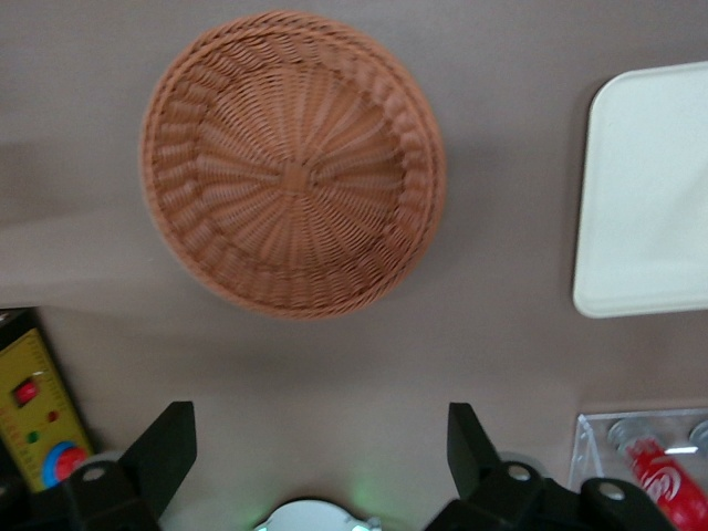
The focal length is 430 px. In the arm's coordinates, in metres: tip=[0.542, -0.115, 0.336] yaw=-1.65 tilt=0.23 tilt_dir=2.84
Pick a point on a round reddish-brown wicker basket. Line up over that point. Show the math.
Round reddish-brown wicker basket: pixel (293, 157)
Going straight down, the gripper lands at: (358, 206)
Error right in the picture ≈ -0.066 m
Error up in the picture ≈ 0.051 m
Picture right, in the arm's axes = (cos(yaw), sin(yaw)) = (cos(-1.65), sin(-1.65)) = (-0.079, -0.997)
Picture up, in the arm's axes = (-sin(yaw), cos(yaw)) = (0.997, -0.079)
Move = error right × picture right + error up × picture up = -0.066 × (-0.079, -0.997) + 0.051 × (0.997, -0.079) = (0.056, 0.062) m
Target = tip + move = (0.542, -0.115) + (0.056, 0.062) = (0.598, -0.053) m
Length of the move = √(0.056² + 0.062²) = 0.084 m
Lined up already (within 0.02 m)? 0.084 ≥ 0.02, so no
